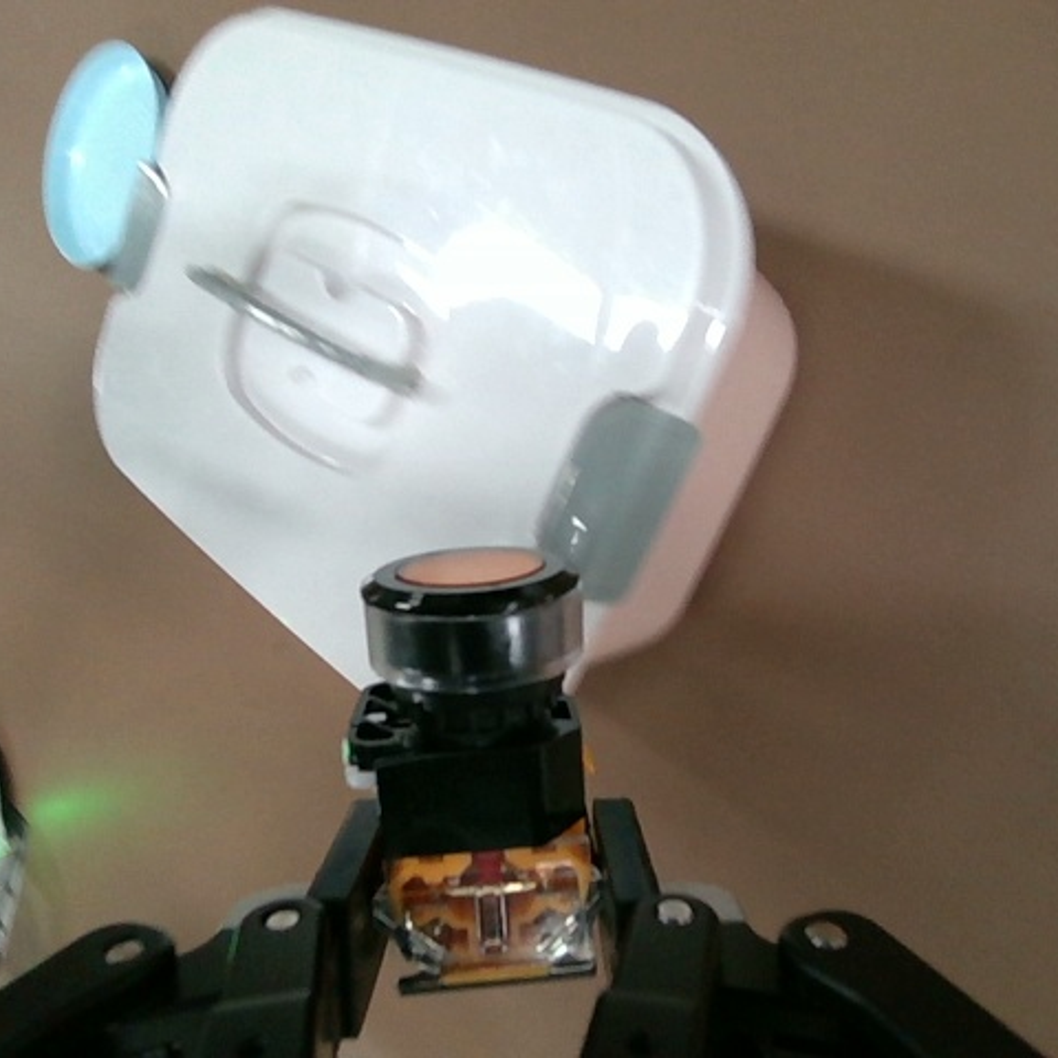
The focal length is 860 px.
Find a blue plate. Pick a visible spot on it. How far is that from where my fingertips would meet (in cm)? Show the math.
Where the fingertips would meet: pixel (493, 843), depth ≈ 16.4 cm
Blue plate: pixel (111, 109), depth ≈ 74.1 cm
Ahead = object depth - fingertip depth = 74.1 - 16.4 = 57.7 cm
Right of the fingertips ≈ -37.3 cm
Down from the fingertips ≈ -43.1 cm
Distance = sqrt(ahead^2 + right^2 + down^2) = sqrt(57.7^2 + (-37.3)^2 + (-43.1)^2) = 81.1 cm
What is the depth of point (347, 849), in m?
0.14
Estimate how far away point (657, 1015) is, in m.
0.09
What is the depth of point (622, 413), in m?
0.27
